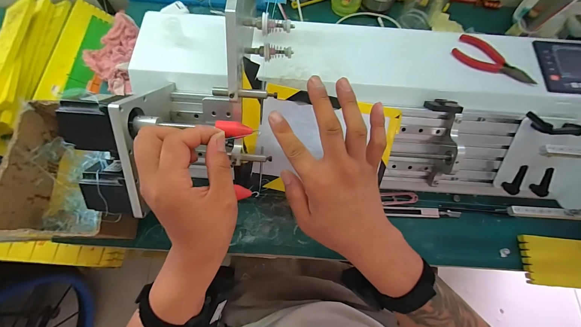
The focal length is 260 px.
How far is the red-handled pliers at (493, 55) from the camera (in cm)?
39.2
